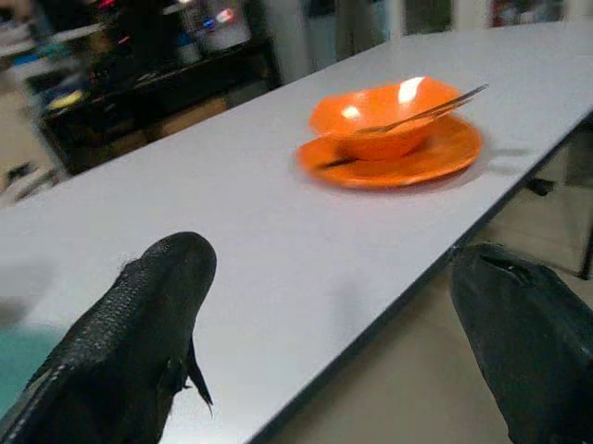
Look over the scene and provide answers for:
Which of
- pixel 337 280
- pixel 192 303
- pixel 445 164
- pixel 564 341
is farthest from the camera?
pixel 445 164

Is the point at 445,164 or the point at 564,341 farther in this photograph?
the point at 445,164

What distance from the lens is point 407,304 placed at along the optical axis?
0.281m

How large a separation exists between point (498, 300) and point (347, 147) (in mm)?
383

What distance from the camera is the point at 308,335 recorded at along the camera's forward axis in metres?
0.267

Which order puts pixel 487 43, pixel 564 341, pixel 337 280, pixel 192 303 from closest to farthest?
1. pixel 564 341
2. pixel 192 303
3. pixel 337 280
4. pixel 487 43

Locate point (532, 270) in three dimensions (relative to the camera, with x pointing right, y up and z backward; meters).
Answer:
(0.047, -0.010, -0.076)

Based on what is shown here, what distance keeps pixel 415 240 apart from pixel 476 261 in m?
0.245

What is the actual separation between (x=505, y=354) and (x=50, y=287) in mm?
445

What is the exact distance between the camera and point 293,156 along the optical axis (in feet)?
1.759

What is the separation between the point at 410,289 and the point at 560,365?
22.7 cm

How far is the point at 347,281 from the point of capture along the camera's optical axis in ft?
0.995

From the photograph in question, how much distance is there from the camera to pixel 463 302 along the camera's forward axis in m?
0.094

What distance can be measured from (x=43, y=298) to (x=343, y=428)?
28.53 inches

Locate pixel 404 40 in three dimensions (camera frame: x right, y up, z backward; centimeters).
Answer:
(29.6, 51.5, -106.9)

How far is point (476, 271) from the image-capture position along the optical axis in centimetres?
8.8

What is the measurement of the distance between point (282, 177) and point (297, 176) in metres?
0.023

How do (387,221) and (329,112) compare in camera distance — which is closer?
(387,221)

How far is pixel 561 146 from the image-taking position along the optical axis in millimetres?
417

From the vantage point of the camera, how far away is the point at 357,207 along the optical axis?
0.389 meters

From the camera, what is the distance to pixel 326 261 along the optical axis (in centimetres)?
33.0

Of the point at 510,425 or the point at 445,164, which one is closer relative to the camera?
the point at 510,425

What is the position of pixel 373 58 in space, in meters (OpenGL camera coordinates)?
(0.189, 0.417, -0.965)
